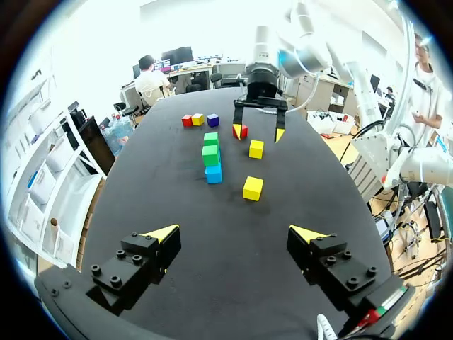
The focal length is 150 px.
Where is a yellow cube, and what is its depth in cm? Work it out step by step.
Pixel: (253, 184)
Endpoints: (250, 199), (255, 178)
Size in pixels = √((255 - 250)² + (199 - 178)²) = 22 px
Actual size ≈ 4.1 cm
Distance = focal length × actual size / size in pixels = 150 × 4.1 / 22 = 28.0 cm
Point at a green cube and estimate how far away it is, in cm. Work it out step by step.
Pixel: (209, 154)
Endpoints: (209, 145), (211, 165)
Size in pixels = √((211 - 209)² + (165 - 145)²) = 20 px
Actual size ≈ 4.1 cm
Distance = focal length × actual size / size in pixels = 150 × 4.1 / 20 = 30.8 cm
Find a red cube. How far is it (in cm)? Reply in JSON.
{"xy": [187, 118], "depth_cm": 45.9}
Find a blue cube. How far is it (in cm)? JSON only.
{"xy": [213, 171], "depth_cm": 29.3}
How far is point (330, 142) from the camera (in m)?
1.70
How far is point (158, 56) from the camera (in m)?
2.00
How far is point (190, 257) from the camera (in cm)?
20.9
